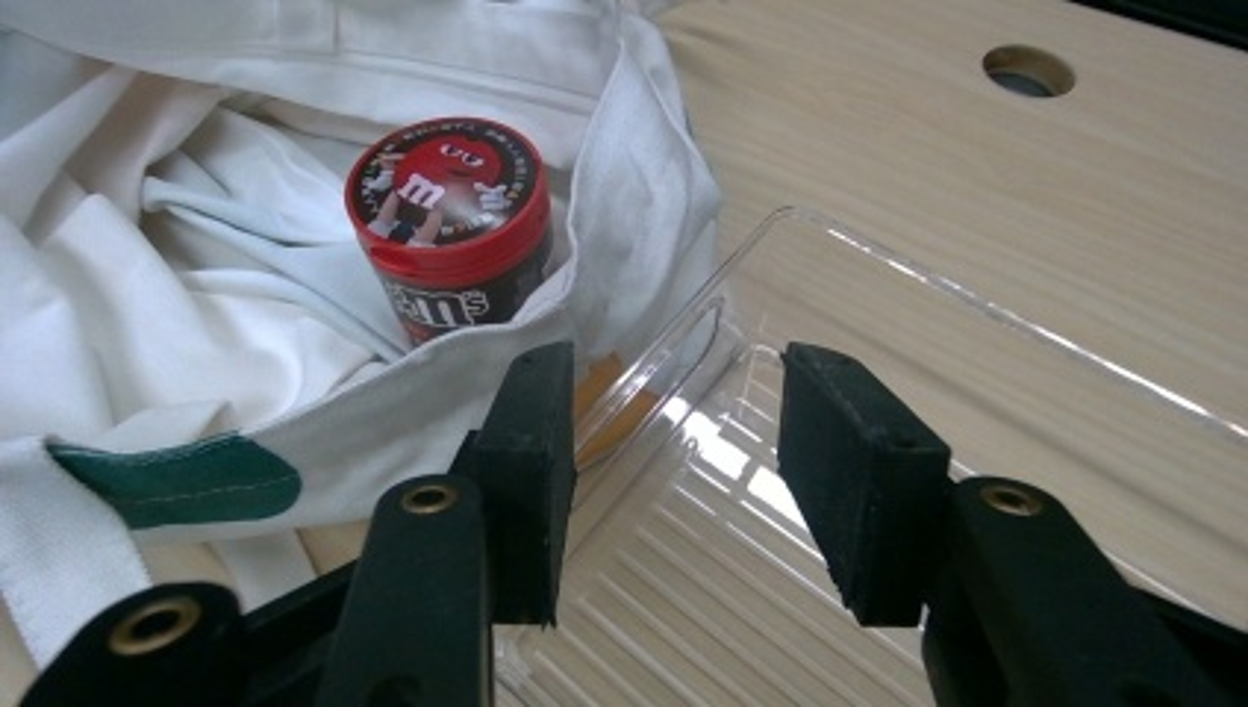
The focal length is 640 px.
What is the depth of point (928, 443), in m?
0.07
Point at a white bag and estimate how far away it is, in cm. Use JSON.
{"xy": [228, 405], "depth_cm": 20.6}
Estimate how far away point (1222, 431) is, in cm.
24.0
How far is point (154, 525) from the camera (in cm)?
16.6
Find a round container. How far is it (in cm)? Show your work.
Pixel: (448, 198)
Opposite edges: (363, 247), (549, 199)
Span in pixels = sqrt((549 - 363)**2 + (247 - 199)**2) = 192 px
True span ~ 5.8 cm
Depth = focal length * true span / span in pixels = 640 * 5.8 / 192 = 19.3 cm
